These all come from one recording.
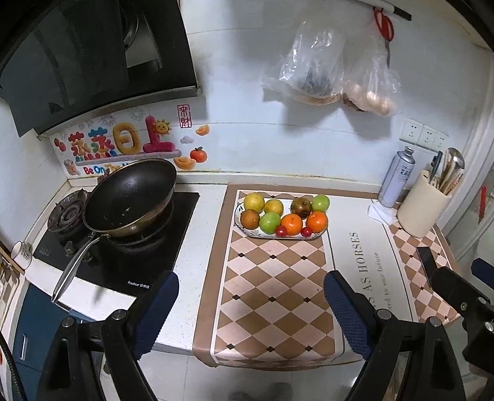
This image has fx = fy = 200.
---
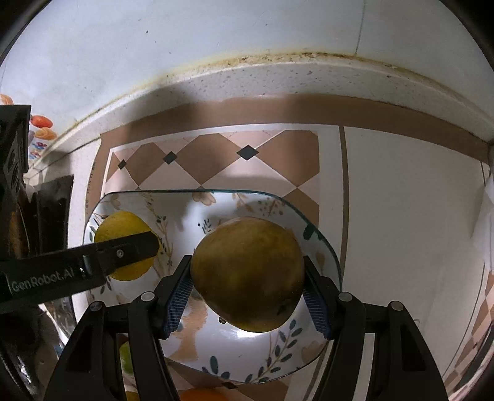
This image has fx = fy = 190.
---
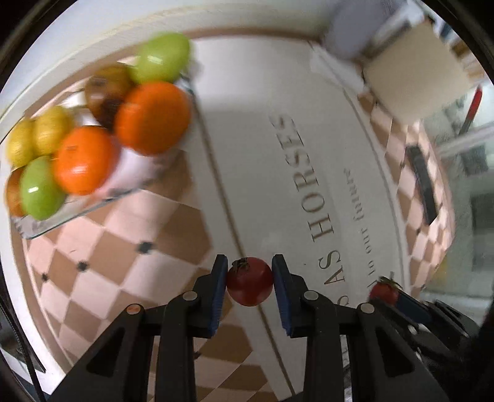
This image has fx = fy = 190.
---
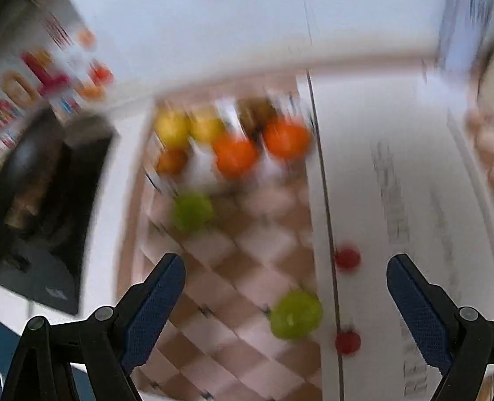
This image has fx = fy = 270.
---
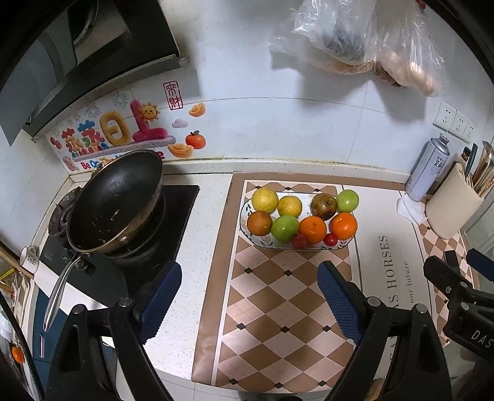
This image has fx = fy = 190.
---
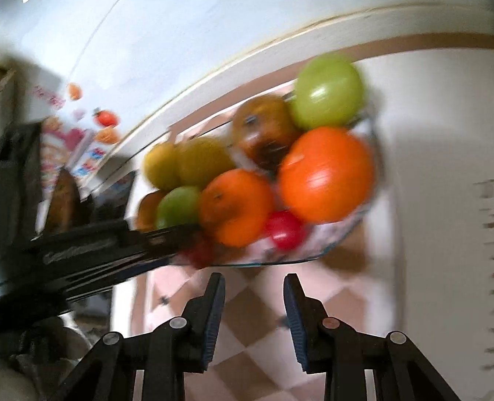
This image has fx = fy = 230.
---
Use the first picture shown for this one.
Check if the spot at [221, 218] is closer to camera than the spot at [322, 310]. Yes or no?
no
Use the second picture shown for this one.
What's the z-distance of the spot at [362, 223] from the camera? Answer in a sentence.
Along the camera's viewing axis, the spot at [362, 223] is 12.9 centimeters out.
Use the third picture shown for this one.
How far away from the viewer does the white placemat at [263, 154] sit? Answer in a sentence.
Seen from the camera, the white placemat at [263, 154] lies at a depth of 19.5 centimeters.
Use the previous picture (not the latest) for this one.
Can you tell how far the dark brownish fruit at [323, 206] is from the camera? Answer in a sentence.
The camera sees the dark brownish fruit at [323, 206] at a depth of 38.9 centimeters.
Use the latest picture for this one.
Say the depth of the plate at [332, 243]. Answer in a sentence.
In camera coordinates, the plate at [332, 243] has a depth of 13.2 centimeters.
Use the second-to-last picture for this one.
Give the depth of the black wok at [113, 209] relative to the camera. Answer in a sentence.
The black wok at [113, 209] appears at a camera distance of 42.9 centimeters.
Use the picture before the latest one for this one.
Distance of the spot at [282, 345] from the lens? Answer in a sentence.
From where the picture was taken, the spot at [282, 345] is about 28.0 centimeters away.
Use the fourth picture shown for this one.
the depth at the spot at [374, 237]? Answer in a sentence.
The estimated depth of the spot at [374, 237] from the camera is 30.1 centimeters.
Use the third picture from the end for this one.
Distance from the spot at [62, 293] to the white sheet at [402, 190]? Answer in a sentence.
Measured in 3D, the distance from the white sheet at [402, 190] to the spot at [62, 293] is 59.8 centimeters.
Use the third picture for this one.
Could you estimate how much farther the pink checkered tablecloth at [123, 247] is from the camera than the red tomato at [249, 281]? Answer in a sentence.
The depth of the pink checkered tablecloth at [123, 247] minus the depth of the red tomato at [249, 281] comes out to 4.6 centimeters.
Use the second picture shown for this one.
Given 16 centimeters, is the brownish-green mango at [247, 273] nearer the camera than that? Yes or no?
yes
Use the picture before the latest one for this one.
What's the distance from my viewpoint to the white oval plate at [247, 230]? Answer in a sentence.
In camera coordinates, the white oval plate at [247, 230] has a depth of 41.2 centimeters.
